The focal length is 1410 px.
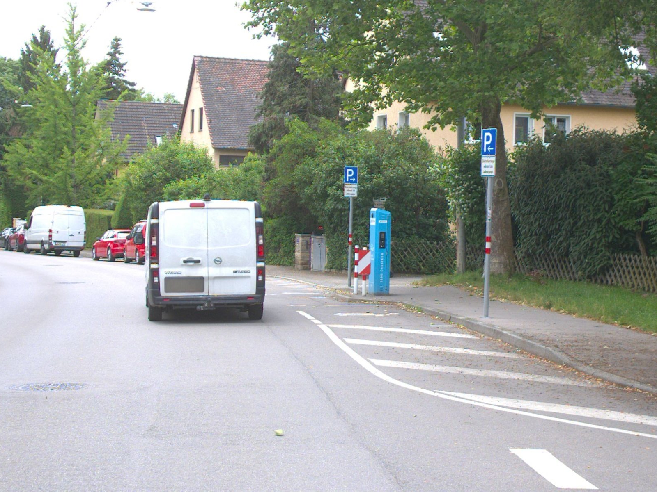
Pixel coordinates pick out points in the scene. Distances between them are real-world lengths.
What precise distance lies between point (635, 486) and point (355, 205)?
33954 mm

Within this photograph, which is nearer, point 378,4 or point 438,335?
point 438,335

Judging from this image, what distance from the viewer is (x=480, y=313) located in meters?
23.7

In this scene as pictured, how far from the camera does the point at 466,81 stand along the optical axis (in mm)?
30247

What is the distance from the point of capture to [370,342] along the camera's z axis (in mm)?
18918

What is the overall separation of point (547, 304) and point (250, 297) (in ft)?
20.8

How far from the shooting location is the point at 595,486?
8.68 meters

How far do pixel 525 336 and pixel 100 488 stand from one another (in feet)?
37.0

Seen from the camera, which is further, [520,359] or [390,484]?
[520,359]

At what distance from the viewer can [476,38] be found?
29.0 meters

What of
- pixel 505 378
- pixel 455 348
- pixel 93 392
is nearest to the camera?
pixel 93 392

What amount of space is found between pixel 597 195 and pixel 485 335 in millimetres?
10817

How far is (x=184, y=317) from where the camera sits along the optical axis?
76.6 feet

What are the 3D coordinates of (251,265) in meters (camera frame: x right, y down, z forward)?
(-1.18, 0.30, 21.46)

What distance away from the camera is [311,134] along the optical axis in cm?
4571

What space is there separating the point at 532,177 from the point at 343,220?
38.7ft

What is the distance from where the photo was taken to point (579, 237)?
104ft

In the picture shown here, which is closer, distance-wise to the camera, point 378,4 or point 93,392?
point 93,392

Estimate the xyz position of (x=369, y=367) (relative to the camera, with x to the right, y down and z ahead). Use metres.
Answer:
(0.46, 1.35, 15.72)

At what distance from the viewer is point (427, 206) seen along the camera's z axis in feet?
139

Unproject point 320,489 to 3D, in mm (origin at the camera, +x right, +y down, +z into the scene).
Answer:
(-46, 1418, 8233)

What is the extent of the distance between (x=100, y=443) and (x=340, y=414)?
240cm

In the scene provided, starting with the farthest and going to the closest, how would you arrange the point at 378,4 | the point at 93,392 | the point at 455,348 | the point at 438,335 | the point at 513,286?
the point at 378,4 → the point at 513,286 → the point at 438,335 → the point at 455,348 → the point at 93,392
